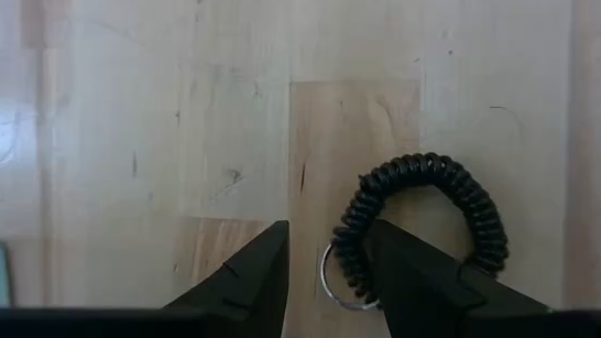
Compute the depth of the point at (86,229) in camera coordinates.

Roughly 13.7 centimetres from the viewpoint.

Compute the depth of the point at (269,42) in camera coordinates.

Roughly 12.4 centimetres from the viewpoint.

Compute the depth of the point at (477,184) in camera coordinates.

Roughly 10.5 centimetres from the viewpoint.

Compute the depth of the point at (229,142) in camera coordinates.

Roughly 12.7 centimetres from the viewpoint.

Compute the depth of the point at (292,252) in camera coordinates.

Roughly 12.4 centimetres from the viewpoint.

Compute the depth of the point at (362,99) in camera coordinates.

Roughly 11.9 centimetres from the viewpoint.

